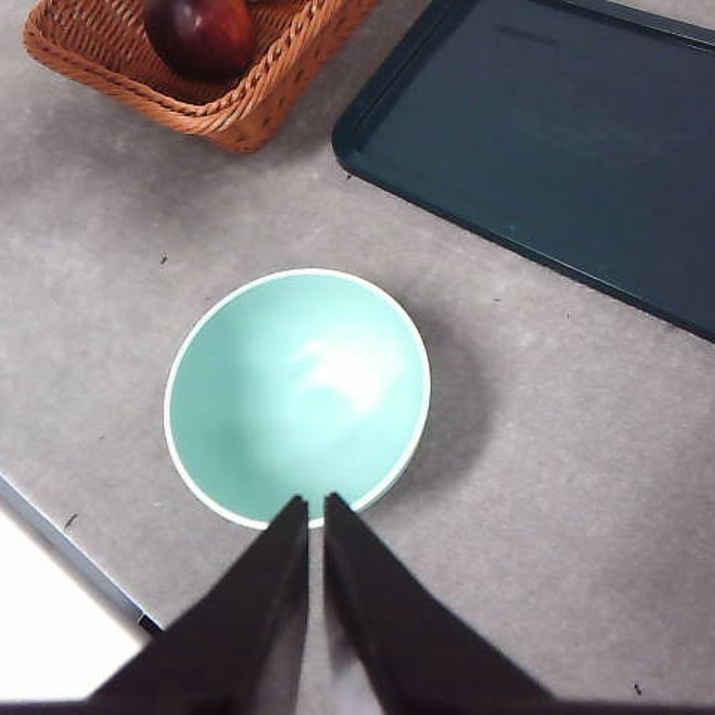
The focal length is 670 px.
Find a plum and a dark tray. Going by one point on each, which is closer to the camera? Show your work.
Plum: pixel (200, 33), depth ≈ 39.7 cm
Dark tray: pixel (584, 149), depth ≈ 35.9 cm
Comparison: 35.9 < 39.7
Closer: dark tray
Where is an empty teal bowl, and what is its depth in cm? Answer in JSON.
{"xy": [298, 391], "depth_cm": 35.0}
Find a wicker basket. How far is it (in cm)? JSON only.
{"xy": [258, 93], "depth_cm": 36.0}
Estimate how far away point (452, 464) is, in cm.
31.6
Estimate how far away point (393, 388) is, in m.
0.333
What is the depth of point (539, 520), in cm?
29.6
